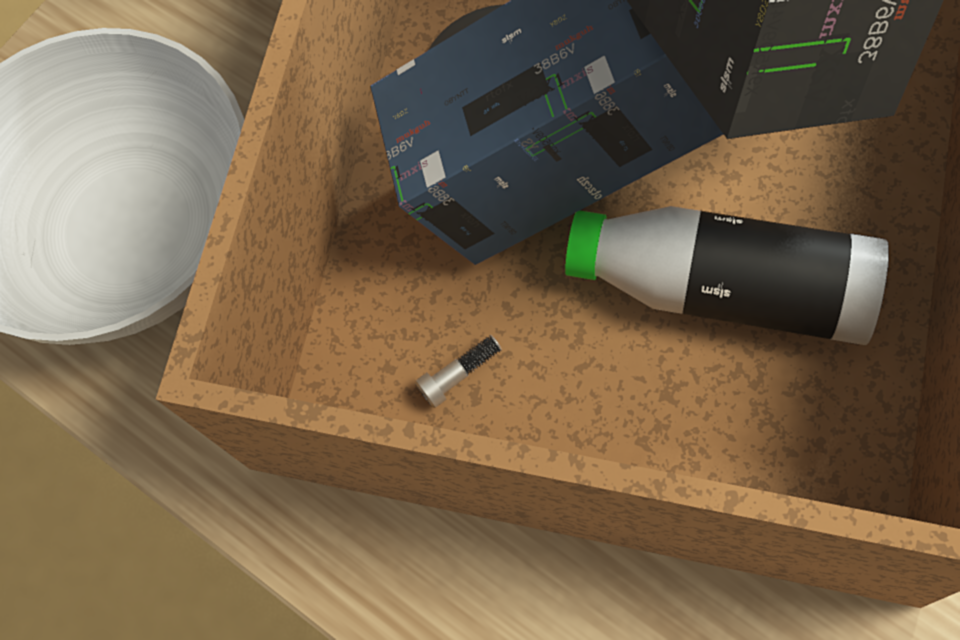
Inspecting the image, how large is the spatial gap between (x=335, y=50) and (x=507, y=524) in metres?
0.23

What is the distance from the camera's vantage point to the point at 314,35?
1.646ft

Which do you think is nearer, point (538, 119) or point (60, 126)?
point (538, 119)

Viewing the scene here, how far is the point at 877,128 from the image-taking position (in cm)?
56.7

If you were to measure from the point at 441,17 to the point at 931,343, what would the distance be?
291mm

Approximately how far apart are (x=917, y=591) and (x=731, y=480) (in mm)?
91

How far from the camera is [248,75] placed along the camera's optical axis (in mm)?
618

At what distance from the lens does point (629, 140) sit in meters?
0.49

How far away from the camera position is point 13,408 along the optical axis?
1514mm

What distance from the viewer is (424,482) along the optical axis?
1.556 ft

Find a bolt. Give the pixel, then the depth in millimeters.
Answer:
(456, 371), 535 millimeters

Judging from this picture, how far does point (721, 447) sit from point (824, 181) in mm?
140

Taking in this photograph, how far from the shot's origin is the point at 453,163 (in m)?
0.49

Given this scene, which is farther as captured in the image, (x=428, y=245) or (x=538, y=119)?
(x=428, y=245)

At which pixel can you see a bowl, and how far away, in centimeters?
(107,181), 60.1 centimeters

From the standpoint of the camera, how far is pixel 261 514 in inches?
21.20

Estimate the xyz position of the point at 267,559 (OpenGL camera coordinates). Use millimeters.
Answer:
(-96, -108, -531)

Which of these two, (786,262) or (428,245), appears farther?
(428,245)

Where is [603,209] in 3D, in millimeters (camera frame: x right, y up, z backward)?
(59, 53, -568)
